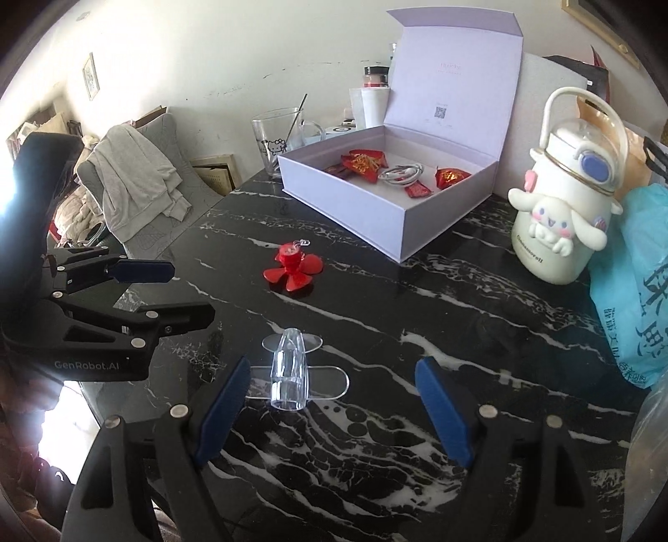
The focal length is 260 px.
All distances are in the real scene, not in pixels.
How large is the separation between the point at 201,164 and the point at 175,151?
0.177m

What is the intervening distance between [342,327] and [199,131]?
106.2 centimetres

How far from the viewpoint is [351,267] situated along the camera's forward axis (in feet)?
0.783

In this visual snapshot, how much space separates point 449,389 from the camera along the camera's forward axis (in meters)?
0.084

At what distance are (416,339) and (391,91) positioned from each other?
42.5 cm

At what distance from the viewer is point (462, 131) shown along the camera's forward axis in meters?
0.290

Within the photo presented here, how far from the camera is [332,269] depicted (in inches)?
9.46

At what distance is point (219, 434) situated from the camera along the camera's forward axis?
71mm

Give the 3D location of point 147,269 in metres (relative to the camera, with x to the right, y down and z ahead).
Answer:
(-0.146, -0.015, 0.164)

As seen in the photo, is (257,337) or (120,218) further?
(120,218)

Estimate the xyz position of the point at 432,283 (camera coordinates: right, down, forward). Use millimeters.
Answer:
(89, -4, 216)

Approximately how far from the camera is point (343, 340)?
0.623 feet

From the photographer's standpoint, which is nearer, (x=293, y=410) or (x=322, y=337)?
(x=293, y=410)

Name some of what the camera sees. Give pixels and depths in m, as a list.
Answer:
- black marble table (480,334): 0.177 m

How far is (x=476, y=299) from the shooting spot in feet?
0.654

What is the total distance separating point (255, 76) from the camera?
22.02 inches

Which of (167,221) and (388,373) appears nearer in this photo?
(388,373)

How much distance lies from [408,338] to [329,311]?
2.65 inches
